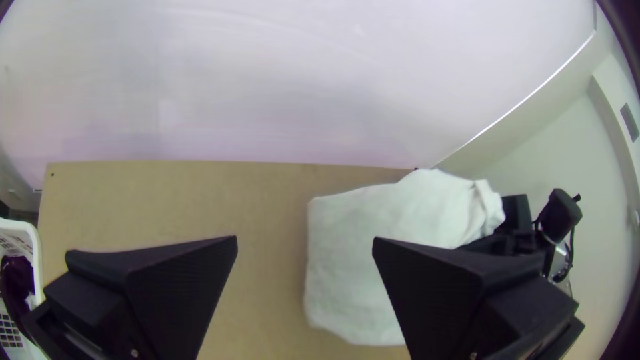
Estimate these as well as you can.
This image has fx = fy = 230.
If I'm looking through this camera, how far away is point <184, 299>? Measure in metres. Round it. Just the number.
0.06
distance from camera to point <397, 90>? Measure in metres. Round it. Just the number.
0.53
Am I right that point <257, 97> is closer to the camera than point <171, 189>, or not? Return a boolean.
false
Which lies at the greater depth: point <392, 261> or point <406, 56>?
point <406, 56>
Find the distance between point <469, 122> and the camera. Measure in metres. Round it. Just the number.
0.76
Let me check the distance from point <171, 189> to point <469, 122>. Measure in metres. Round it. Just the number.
1.06
